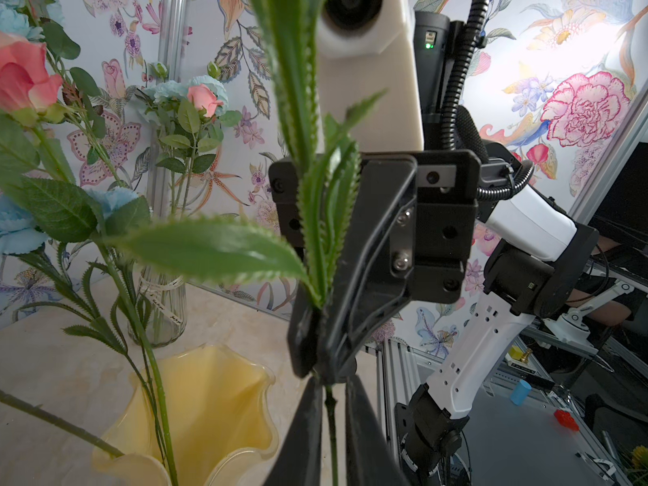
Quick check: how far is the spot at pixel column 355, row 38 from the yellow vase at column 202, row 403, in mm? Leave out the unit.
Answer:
353
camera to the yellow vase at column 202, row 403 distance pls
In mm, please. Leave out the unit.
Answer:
312
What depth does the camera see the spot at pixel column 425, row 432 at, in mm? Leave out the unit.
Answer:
457
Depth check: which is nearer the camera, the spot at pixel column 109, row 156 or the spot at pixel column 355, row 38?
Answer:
spot at pixel column 355, row 38
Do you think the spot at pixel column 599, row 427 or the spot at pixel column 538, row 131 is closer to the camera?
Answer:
spot at pixel column 538, row 131
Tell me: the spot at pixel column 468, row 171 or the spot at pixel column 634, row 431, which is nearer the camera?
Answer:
spot at pixel column 468, row 171
